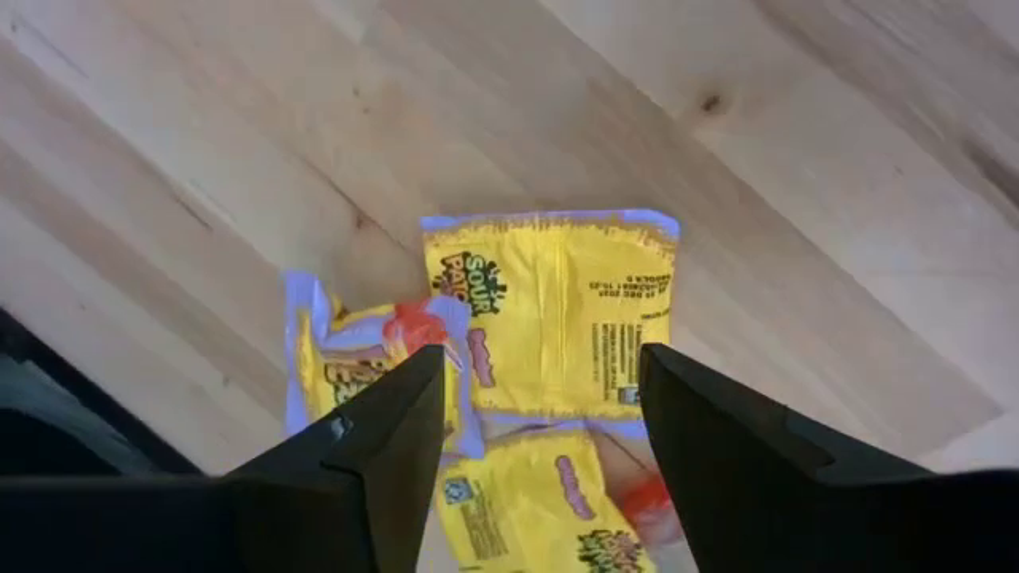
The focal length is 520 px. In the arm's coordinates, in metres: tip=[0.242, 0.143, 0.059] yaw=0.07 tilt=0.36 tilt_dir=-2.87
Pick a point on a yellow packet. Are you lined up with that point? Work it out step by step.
Yellow packet: at (561, 276)
Going straight down, the gripper lands at: (605, 275)
Error right in the image: about -0.013 m
Error up in the image: about -0.002 m
Image right, in the arm's axes = (cos(yaw), sin(yaw)) = (cos(0.07), sin(0.07)) = (0.998, 0.070)
Image up, in the arm's axes = (-sin(yaw), cos(yaw)) = (-0.070, 0.998)
Move = error right * image right + error up * image up = -0.013 * (0.998, 0.070) + (-0.002) * (-0.070, 0.998) = (-0.013, -0.003) m
Goal = tip + move = (0.242, 0.143) + (-0.013, -0.003) = (0.229, 0.140) m
Distance to move = sqrt((-0.013)^2 + (-0.003)^2) = 0.013 m
Lined up (within 0.02 m)? 0.013 < 0.02, so yes
